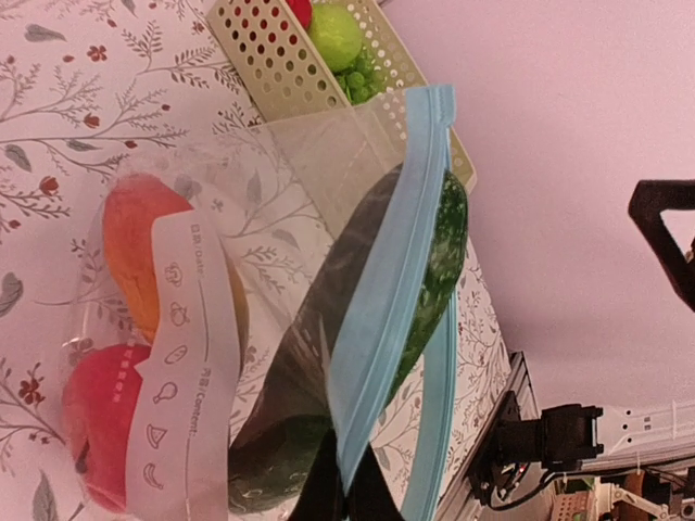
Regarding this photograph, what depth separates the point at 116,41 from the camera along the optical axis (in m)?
0.21

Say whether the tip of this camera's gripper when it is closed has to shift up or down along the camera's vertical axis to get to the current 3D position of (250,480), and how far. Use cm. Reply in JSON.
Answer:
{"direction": "down", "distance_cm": 2.6}

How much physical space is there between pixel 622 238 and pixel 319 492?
24.25 inches

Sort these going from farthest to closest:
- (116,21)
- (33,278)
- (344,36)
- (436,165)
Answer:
(344,36)
(116,21)
(33,278)
(436,165)

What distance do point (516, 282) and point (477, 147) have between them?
0.807 ft

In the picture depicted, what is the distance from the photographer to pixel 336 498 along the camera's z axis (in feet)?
0.21

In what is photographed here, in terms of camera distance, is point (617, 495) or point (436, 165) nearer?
point (436, 165)

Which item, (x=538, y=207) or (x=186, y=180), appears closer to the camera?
(x=186, y=180)

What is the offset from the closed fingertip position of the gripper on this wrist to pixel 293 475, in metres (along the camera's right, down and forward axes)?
(-0.017, 0.020, 0.012)

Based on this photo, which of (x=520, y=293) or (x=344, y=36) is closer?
(x=344, y=36)

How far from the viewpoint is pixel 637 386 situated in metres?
0.50

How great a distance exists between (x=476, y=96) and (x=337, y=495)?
643 millimetres

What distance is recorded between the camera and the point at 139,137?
21.0cm

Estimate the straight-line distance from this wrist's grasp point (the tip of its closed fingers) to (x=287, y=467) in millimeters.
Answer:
27

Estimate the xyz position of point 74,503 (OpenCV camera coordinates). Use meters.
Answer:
(-0.134, 0.123, 0.121)

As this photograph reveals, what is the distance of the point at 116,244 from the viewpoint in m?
0.15

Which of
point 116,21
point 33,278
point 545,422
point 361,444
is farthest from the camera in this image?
point 545,422

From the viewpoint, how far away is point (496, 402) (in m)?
0.49

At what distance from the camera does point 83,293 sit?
16.2cm

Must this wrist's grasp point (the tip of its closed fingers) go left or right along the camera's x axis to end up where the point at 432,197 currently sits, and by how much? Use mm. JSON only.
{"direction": "right", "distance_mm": 22}

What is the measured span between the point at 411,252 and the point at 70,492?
0.640 ft

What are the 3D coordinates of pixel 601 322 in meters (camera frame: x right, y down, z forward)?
(0.443, 0.116, 0.526)

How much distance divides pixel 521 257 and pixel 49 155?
2.103 ft

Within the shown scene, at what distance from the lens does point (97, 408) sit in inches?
4.51

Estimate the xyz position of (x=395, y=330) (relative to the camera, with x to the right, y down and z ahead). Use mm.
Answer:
(11, 16, 80)

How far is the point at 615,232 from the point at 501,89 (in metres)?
0.30

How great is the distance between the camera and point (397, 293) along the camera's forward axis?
0.08m
